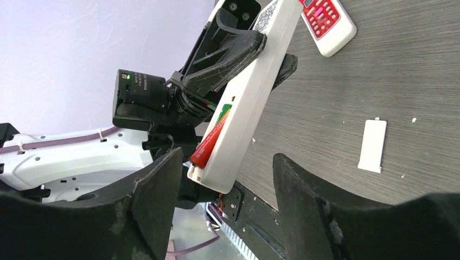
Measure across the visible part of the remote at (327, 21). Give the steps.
Actual size ≈ 5.7 cm
Endpoints: (309, 31), (346, 12)
Size in the image = sqrt((346 - 309)^2 + (31 - 12)^2) = 42 px
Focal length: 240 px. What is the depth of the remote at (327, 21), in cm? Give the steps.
Depth = focal length * actual size / size in the image = 240 * 5.7 / 42 = 32.6 cm
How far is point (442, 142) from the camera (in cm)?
22.8
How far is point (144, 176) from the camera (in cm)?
9.9
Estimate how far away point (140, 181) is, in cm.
9.1
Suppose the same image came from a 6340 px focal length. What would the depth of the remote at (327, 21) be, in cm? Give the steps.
Depth = focal length * actual size / size in the image = 6340 * 5.7 / 42 = 860.4 cm
